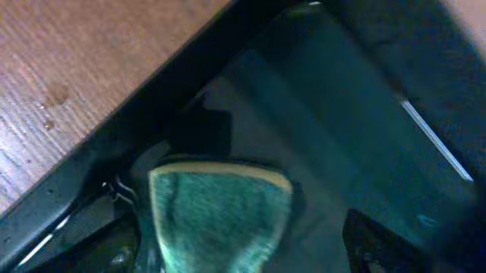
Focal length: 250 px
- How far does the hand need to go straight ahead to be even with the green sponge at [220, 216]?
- 0.006 m
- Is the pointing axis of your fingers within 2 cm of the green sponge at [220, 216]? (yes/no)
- yes
